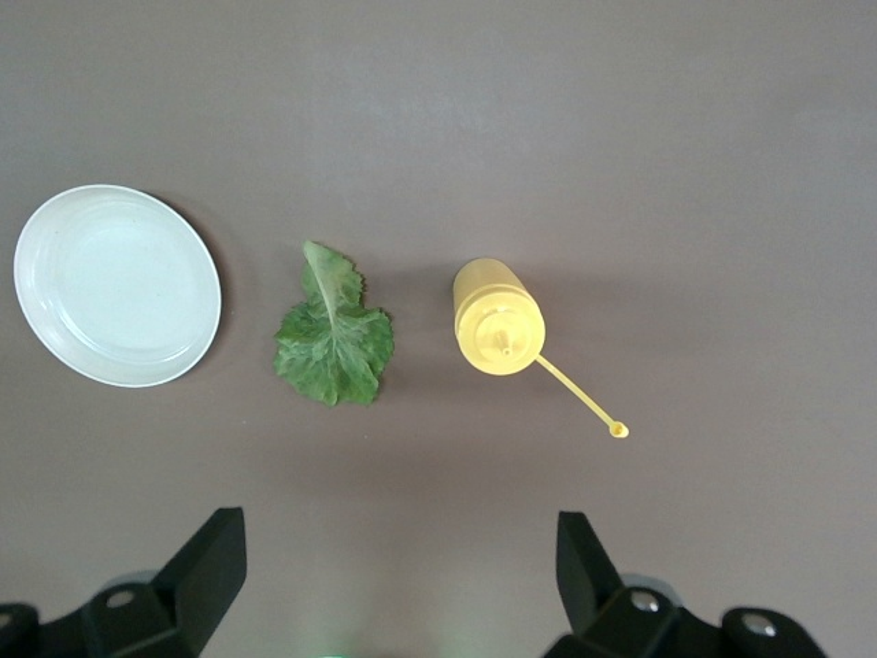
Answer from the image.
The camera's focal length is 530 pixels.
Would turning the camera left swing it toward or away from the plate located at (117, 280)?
toward
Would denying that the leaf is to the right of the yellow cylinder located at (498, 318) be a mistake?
no
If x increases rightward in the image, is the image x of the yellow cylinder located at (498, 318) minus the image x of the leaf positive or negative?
positive
